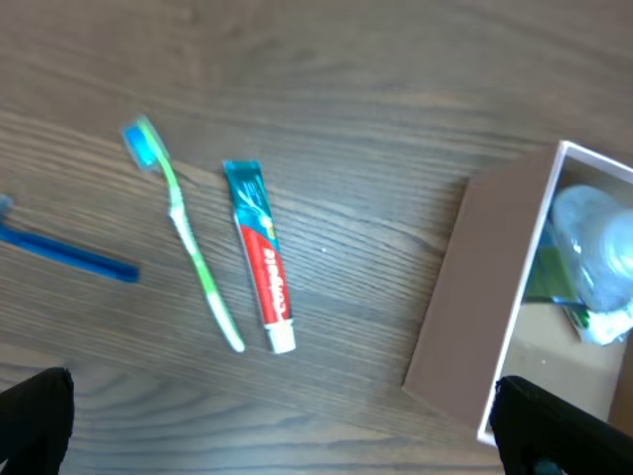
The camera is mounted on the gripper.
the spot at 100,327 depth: 29.7cm
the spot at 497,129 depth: 38.0cm
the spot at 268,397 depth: 31.8cm
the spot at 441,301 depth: 32.9cm
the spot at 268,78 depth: 34.0cm
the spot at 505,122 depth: 38.2cm
